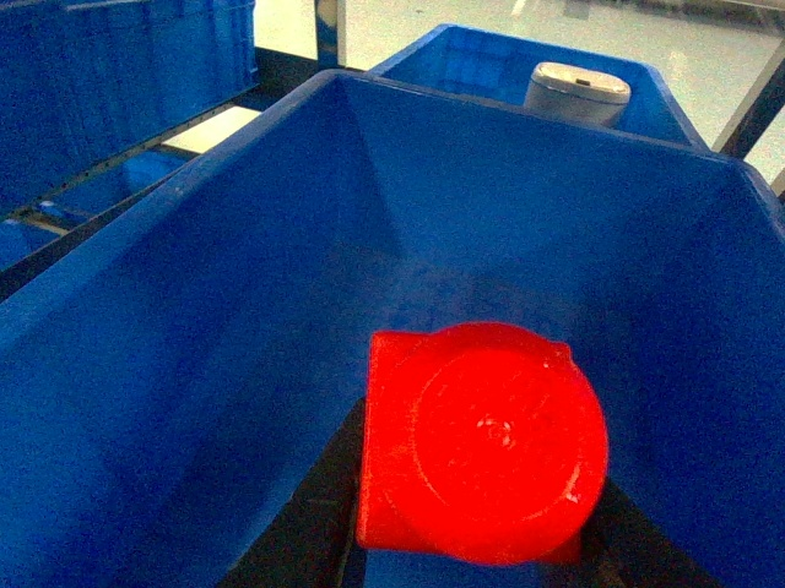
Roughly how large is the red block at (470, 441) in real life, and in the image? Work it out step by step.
True span ≈ 3.1 cm
Opposite edges: (365, 433), (607, 453)
Span in the image = √((607 − 365)² + (453 − 433)²) = 243 px
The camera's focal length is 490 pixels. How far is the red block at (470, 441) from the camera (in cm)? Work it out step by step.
Depth = focal length × true span ÷ span in the image = 490 × 3.1 ÷ 243 = 6.3 cm
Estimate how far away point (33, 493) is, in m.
0.190
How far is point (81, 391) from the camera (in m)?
0.202
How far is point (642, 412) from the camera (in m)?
0.400
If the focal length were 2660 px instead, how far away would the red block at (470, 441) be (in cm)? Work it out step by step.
Depth = focal length × true span ÷ span in the image = 2660 × 3.1 ÷ 243 = 33.9 cm
